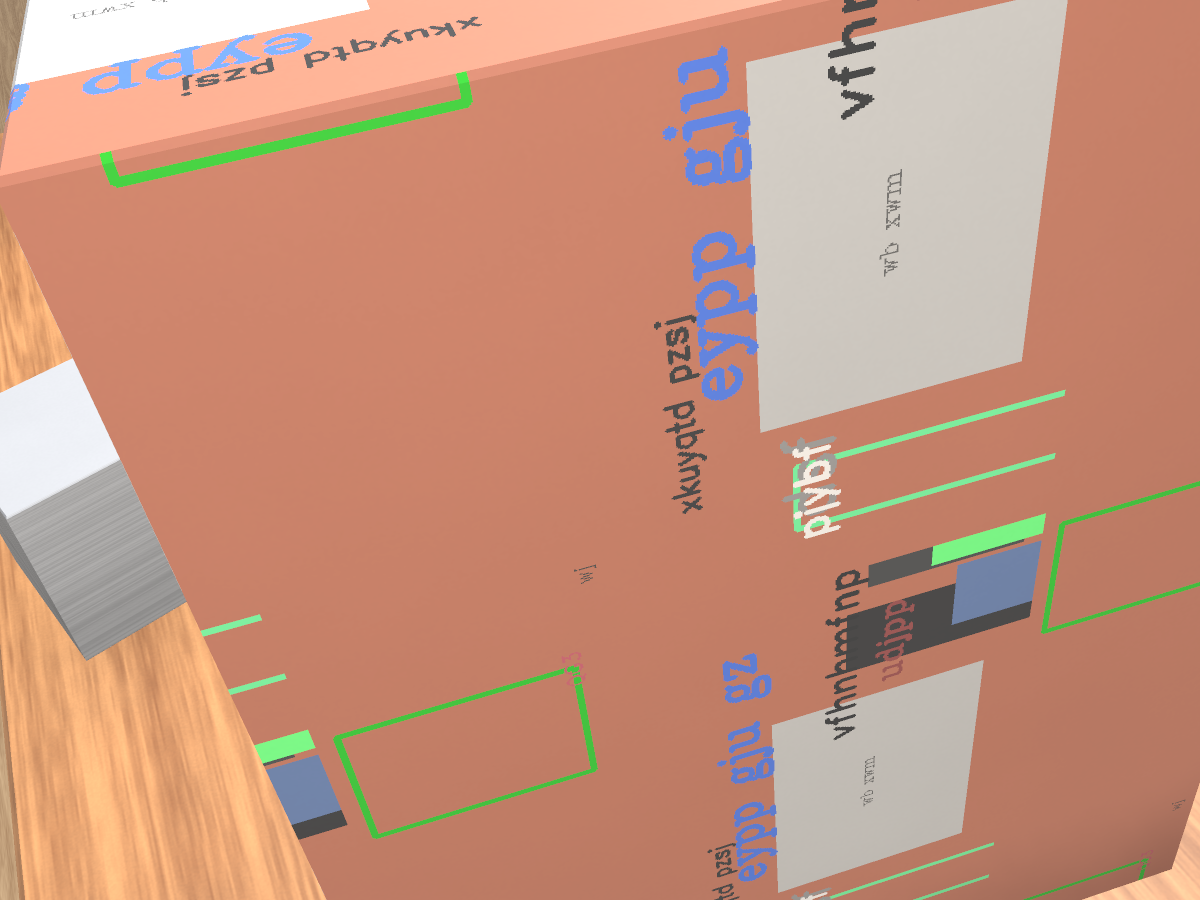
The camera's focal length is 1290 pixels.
The 3D distance between the spot at pixel (617, 621) and the spot at pixel (305, 789) comes to 2.0 inches.
From the viewpoint of this photo, the spot at pixel (305, 789) is 7.4 inches away.
The estimated depth of the spot at pixel (579, 464) from the camera is 6.4 inches.
Between the spot at pixel (9, 620) and the spot at pixel (966, 532), the object deeper in the scene is the spot at pixel (9, 620).
Seen from the camera, of the spot at pixel (131, 350) and the spot at pixel (264, 747) the further one is the spot at pixel (264, 747).
As the crow flies, the spot at pixel (579, 464) to the spot at pixel (264, 747) is 2.4 inches.
The z-distance from the camera to the spot at pixel (617, 621) is 7.2 inches.
